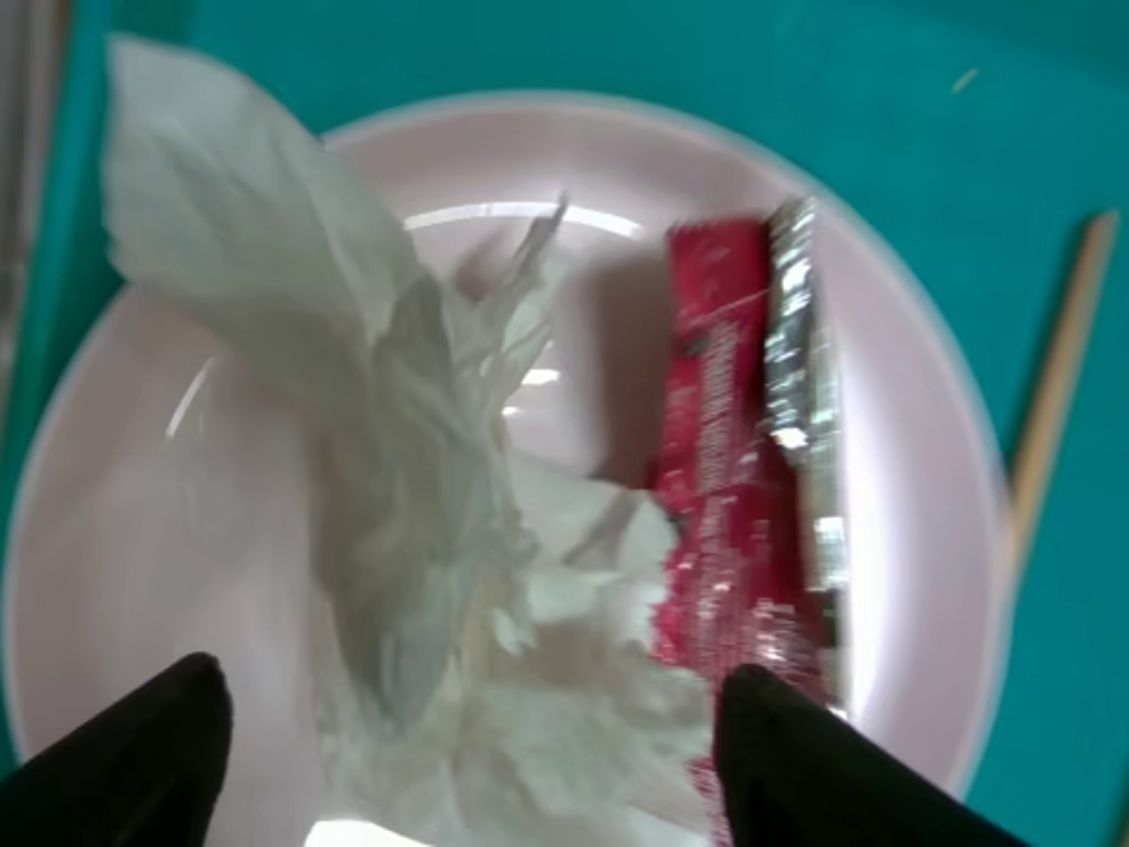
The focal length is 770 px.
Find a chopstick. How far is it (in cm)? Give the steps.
Pixel: (1083, 285)
Opposite edges: (1009, 554), (1101, 216)
Apparent size = sqrt((1101 - 1009)**2 + (554 - 216)**2) = 350 px
Physical size ~ 8.4 cm
Depth = focal length * physical size / apparent size = 770 * 8.4 / 350 = 18.5 cm
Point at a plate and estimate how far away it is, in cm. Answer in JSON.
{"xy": [158, 537], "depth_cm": 14.2}
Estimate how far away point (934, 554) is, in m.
0.159
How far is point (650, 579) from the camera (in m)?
0.137
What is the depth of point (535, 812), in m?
0.142
